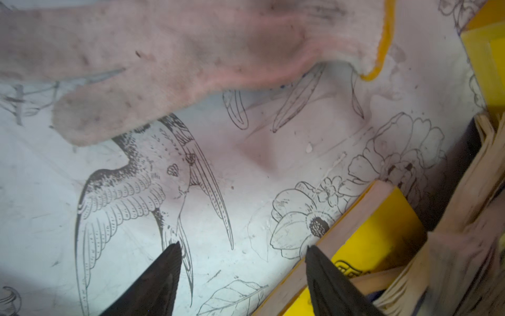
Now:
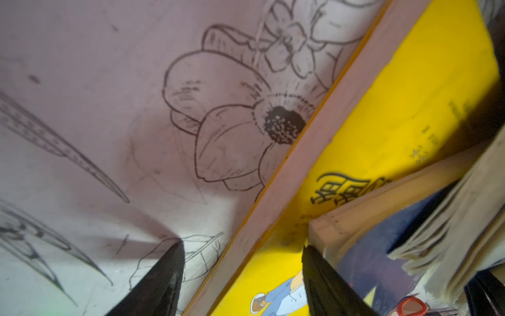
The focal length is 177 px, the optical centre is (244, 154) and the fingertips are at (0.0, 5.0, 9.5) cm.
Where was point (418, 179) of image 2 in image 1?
[381, 276]
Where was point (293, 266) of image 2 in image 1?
out of view
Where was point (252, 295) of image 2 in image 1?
out of view
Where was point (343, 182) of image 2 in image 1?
[347, 268]
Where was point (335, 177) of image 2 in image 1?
[343, 264]
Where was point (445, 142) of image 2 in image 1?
[402, 256]
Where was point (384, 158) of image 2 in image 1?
[370, 259]
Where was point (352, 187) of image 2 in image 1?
[352, 273]
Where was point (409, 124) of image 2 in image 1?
[382, 243]
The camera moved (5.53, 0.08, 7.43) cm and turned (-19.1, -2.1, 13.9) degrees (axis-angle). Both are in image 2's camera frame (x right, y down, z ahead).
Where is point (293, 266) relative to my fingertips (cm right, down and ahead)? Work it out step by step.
Match in image 1: out of view, so can't triangulate
Depth ≈ 11.2 cm
Right of the camera ≈ 3.1 cm
Down from the camera ≈ 6.6 cm
Offset = (right, down, depth) − fingertips = (3.1, 6.6, 11.2) − (0.0, 5.0, 9.5) = (3.1, 1.6, 1.7) cm
If I closed now, would that point be between the fingertips? no
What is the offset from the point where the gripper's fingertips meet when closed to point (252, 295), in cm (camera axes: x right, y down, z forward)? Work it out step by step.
Match in image 1: out of view, so can't triangulate
Depth ≈ 11.1 cm
Right of the camera ≈ 0.5 cm
Down from the camera ≈ 8.3 cm
Offset = (right, down, depth) − fingertips = (0.5, 8.3, 11.1) − (0.0, 5.0, 9.5) = (0.5, 3.3, 1.6) cm
If I closed now, would that point be between the fingertips? no
